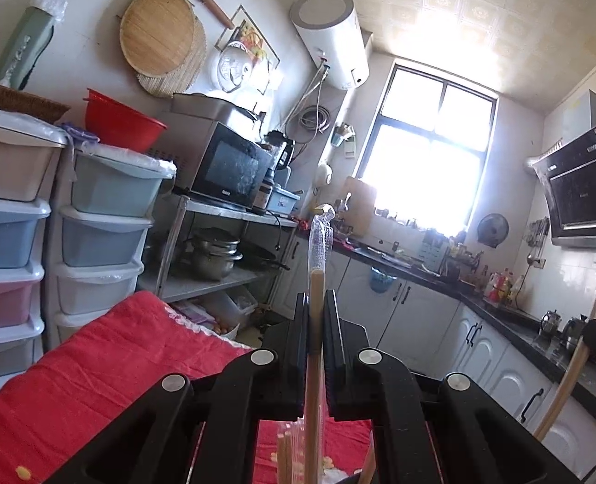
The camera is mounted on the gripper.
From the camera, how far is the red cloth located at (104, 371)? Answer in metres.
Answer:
0.30 m
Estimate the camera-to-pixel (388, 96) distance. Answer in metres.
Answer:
2.46 m
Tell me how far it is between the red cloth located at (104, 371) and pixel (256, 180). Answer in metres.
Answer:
1.01 m
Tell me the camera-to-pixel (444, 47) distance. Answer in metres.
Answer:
1.83 m
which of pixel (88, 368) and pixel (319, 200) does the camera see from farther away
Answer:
pixel (319, 200)
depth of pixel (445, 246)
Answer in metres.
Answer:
2.16 m
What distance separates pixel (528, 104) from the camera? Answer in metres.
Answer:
1.86 m
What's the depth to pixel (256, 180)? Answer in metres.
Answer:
1.20 m
